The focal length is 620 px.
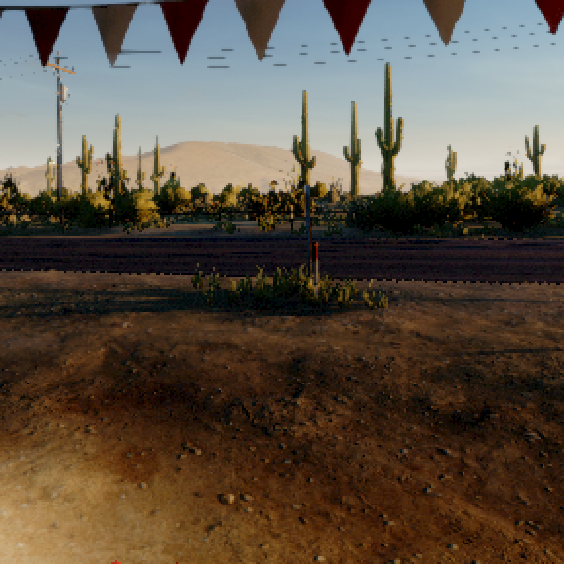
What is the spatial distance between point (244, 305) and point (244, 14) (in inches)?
269

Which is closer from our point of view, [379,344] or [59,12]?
[59,12]

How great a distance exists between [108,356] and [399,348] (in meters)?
3.39

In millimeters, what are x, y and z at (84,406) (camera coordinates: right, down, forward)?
(-1825, 1108, 5781)

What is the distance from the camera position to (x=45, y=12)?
3795 millimetres

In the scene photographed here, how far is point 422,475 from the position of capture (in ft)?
15.9

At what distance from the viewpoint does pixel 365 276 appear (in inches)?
480

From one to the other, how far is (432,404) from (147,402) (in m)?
2.57

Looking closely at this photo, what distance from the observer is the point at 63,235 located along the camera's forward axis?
24936mm

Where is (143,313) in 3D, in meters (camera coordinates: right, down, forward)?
(-2.13, 0.43, 9.47)

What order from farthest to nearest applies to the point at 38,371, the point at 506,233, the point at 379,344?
the point at 506,233
the point at 379,344
the point at 38,371

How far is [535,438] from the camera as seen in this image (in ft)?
18.0

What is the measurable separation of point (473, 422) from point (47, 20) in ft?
15.2

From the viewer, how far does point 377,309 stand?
31.4 ft

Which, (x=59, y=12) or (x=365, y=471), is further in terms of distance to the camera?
(x=365, y=471)

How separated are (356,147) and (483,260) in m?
54.4

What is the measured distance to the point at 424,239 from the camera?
20076mm

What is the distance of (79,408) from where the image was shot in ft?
18.8

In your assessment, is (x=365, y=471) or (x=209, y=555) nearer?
(x=209, y=555)

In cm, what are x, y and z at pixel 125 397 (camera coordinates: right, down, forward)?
(-152, 106, 608)

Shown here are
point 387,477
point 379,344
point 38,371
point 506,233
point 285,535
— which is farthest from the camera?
point 506,233

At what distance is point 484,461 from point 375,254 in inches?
428

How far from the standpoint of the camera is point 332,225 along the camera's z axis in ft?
79.1
